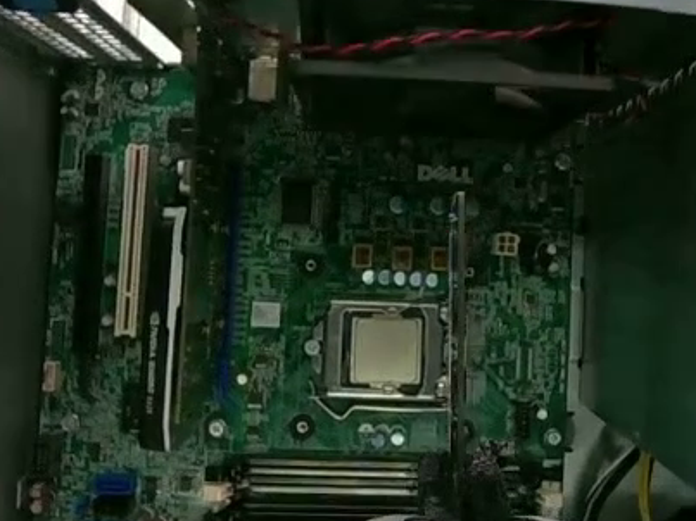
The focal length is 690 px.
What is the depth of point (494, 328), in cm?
32.8
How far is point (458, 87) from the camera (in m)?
0.196
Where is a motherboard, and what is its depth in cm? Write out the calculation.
Pixel: (247, 364)
Endpoints: (49, 330), (565, 378)
Size in the image = √((565 - 49)² + (378 - 330)²) = 518 px
True size ≈ 24.2 cm
Depth = focal length × true size / size in the image = 690 × 24.2 / 518 = 32.2 cm
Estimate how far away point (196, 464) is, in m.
0.315
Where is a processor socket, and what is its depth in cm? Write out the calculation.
Pixel: (380, 347)
Endpoints: (381, 401), (385, 302)
Size in the image = √((385 - 381)² + (401 - 302)²) = 99 px
True size ≈ 4.6 cm
Depth = focal length × true size / size in the image = 690 × 4.6 / 99 = 32.1 cm
